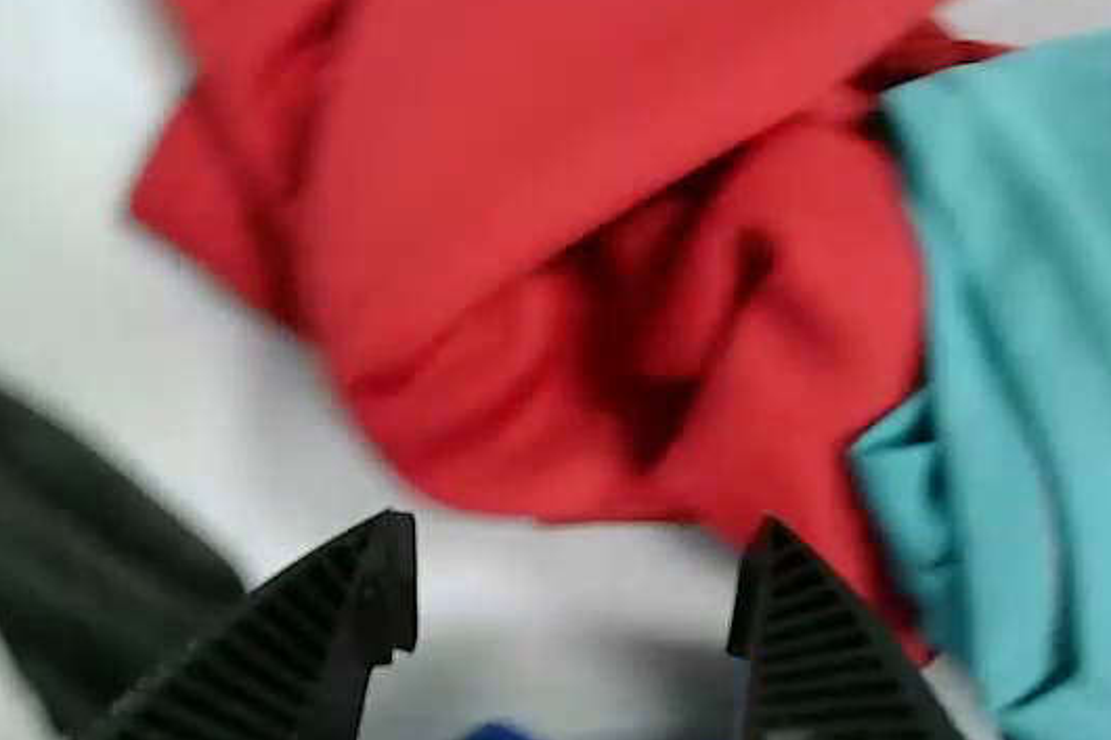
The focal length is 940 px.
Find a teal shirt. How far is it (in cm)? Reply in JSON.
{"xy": [998, 476], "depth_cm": 17.0}
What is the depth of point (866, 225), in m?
0.174
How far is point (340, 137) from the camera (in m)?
0.180
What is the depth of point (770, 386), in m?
0.175
